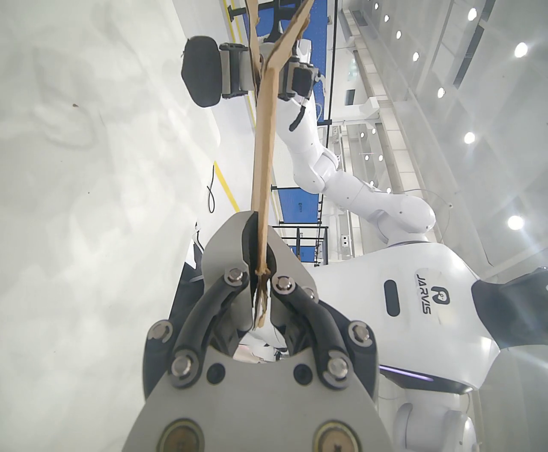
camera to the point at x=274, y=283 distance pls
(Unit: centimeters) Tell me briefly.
Around 8.9 cm.
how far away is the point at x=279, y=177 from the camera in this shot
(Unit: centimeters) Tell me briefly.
Roughly 433.8 cm from the viewpoint.
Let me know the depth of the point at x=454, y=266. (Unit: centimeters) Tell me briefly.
38.7 cm.
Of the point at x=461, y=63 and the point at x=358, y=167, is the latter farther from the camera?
Yes
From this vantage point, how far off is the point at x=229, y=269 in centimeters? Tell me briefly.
About 9.1 cm.
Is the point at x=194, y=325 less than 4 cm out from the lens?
No
